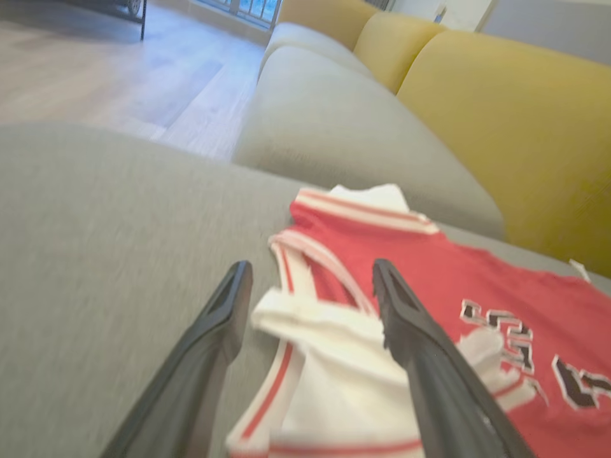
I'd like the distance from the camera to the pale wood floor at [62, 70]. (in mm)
roughly 1177 mm
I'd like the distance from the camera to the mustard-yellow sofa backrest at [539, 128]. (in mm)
roughly 677 mm
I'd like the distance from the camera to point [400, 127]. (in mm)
roughly 786 mm
